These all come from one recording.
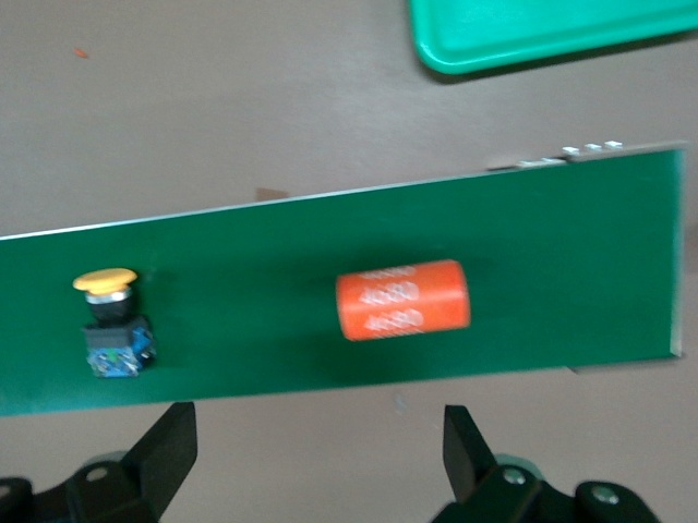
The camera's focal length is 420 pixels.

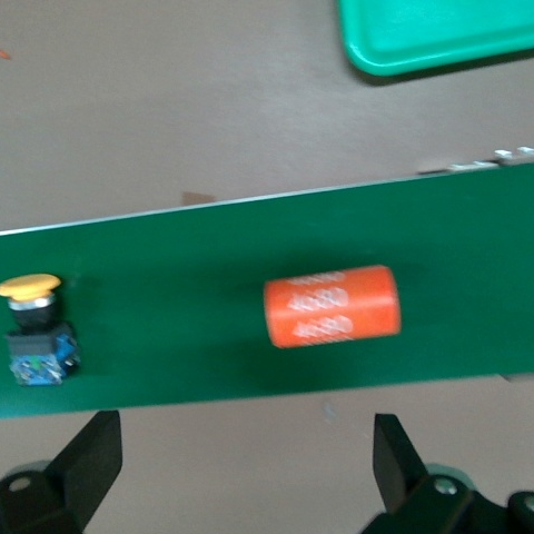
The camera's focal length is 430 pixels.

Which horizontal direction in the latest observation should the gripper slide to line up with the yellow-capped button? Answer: left
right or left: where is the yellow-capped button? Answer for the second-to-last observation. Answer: left
